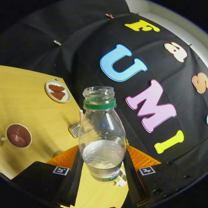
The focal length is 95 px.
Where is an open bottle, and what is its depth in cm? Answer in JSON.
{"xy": [102, 135], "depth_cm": 9.1}
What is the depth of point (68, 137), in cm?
45.4
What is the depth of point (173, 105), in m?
0.58
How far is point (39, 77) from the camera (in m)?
0.54
